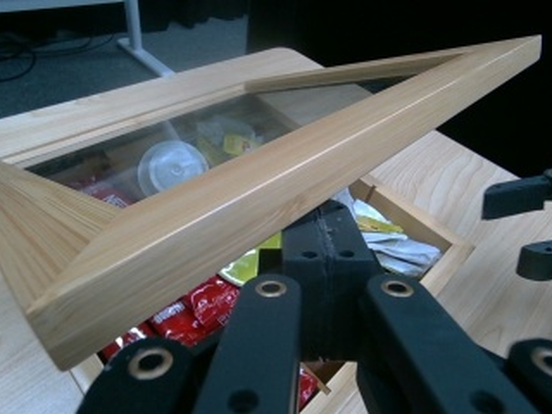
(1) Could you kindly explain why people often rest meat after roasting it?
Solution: Resting helps the meat keep more of its juices when it is cut.
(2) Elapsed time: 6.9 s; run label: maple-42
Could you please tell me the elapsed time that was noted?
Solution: 6.9 s
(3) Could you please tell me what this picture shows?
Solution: A black gripper is in front of a wooden box with a tilted, clear-paneled lid, and the box holds red packets and other wrapped items.
(4) What distance is the point at (326, 38) from the camera at, in inches?
Solution: 43.4 inches.
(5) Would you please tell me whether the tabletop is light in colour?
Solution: Yes, it is.
(6) How far is the lid at (252, 197) from where the picture was taken, in inches?
Solution: 3.2 inches.
(7) i need the depth for the point at (54, 126)
I need it in inches.
Solution: 15.1 inches.
